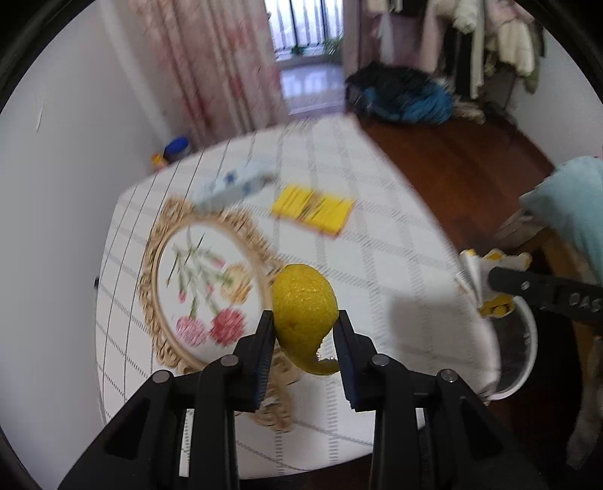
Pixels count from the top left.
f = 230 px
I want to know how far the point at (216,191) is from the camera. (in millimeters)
Roughly 315 mm
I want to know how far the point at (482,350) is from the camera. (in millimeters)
Roughly 200 mm
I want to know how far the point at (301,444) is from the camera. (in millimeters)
Roughly 182 mm
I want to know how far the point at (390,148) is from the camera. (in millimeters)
Roughly 1023 mm
